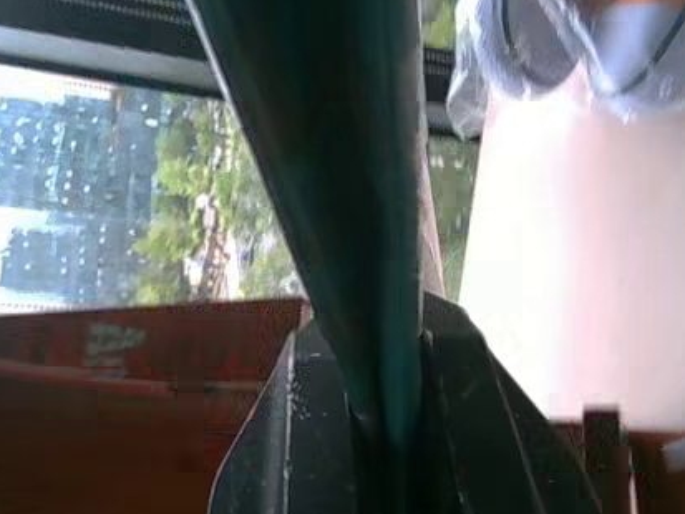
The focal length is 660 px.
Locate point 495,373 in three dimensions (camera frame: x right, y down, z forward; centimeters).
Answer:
(1.6, 1.3, 7.0)

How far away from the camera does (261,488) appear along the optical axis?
0.060 metres

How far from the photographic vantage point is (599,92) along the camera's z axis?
309 millimetres

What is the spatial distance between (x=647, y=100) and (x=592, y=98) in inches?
0.99

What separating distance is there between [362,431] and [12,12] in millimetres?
837

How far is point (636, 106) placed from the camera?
30.3 centimetres

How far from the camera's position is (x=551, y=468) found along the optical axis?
0.203 feet

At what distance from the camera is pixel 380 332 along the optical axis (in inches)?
2.38

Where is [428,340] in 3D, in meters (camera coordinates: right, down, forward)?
(0.010, 0.009, 0.073)

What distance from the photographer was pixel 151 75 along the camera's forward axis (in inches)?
33.48

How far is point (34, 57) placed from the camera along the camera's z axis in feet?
2.650

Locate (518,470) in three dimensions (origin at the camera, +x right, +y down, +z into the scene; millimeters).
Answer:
(16, 20, 60)

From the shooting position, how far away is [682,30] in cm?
27.4

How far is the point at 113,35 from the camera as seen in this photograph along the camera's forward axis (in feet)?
2.578
